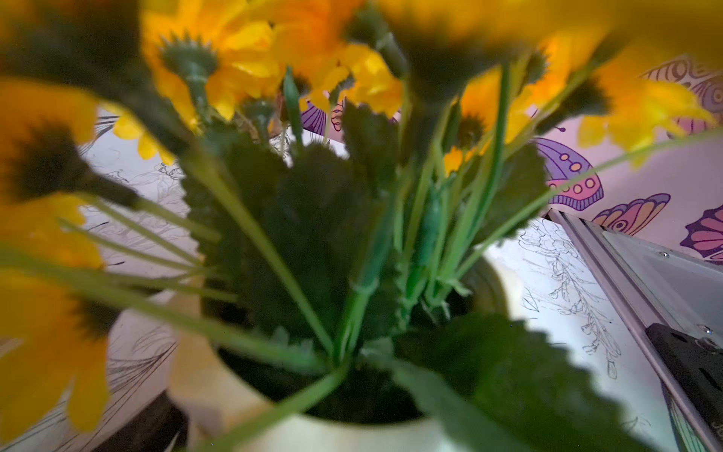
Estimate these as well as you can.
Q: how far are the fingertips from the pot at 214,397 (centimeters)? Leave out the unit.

5.2

